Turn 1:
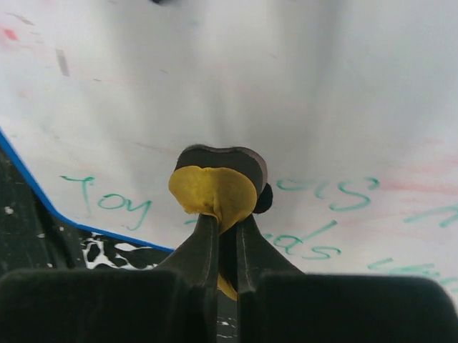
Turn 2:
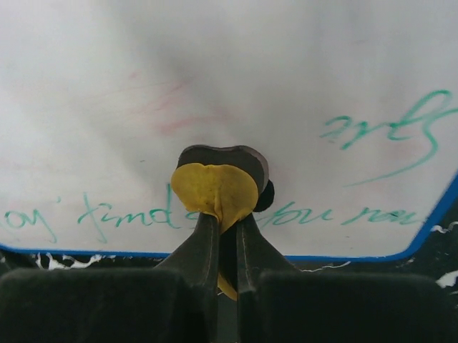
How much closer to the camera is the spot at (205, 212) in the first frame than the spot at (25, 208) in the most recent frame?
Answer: 4.5 in
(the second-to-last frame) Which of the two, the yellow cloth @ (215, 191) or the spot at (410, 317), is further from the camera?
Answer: the yellow cloth @ (215, 191)
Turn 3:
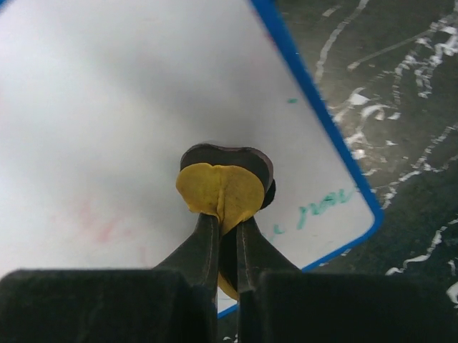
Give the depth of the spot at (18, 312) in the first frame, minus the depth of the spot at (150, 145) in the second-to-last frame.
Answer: -6.9 in
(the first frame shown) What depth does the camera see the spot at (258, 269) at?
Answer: 3.1 in
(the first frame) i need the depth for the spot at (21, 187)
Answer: 9.0 in
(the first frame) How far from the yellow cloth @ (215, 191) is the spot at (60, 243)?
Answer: 7.4 in
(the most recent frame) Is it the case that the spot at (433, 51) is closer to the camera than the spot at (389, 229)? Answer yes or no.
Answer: yes
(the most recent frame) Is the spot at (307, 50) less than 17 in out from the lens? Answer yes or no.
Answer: yes
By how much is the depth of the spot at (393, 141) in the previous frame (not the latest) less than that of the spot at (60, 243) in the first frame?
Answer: 2.7 in
